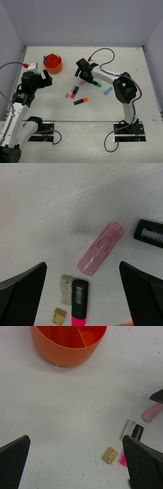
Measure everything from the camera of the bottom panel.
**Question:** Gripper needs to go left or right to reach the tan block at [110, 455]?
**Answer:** right

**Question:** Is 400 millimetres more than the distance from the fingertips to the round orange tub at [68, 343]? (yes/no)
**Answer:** yes

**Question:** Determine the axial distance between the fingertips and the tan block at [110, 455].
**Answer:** 0.091 metres

